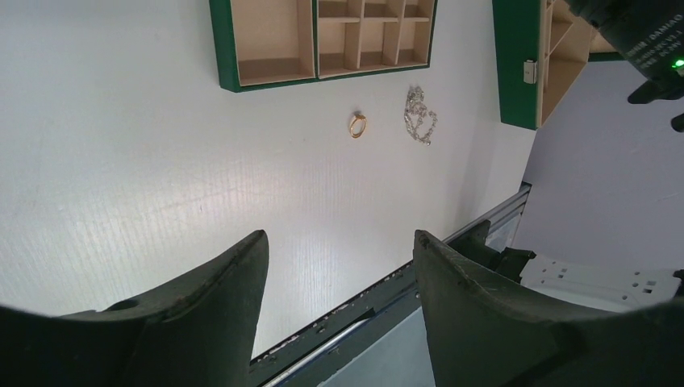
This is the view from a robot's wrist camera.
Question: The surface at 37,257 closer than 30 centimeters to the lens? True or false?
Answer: true

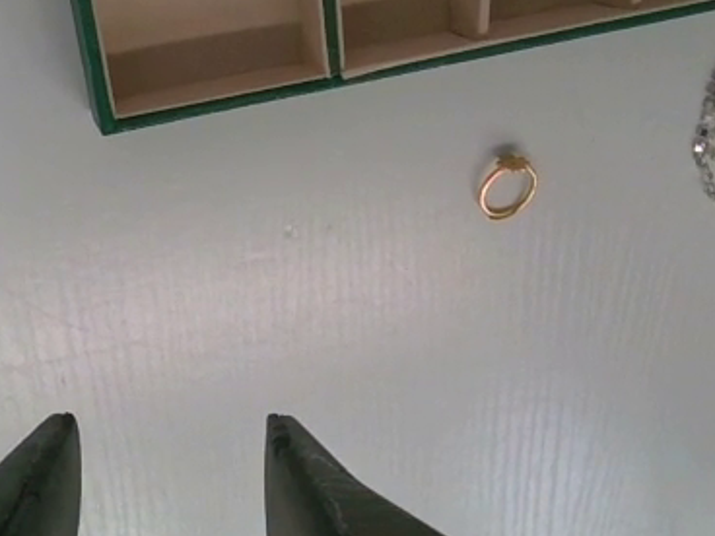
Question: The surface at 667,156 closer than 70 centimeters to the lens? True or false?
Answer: true

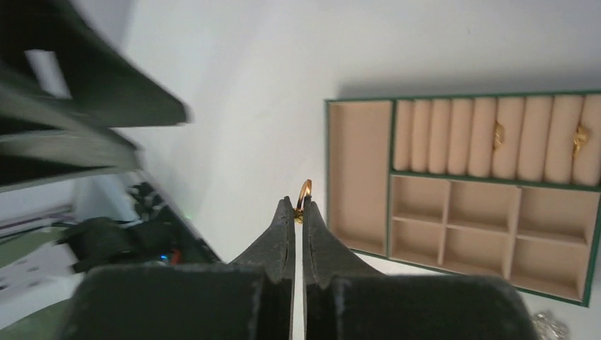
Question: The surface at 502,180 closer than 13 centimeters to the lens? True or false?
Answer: false

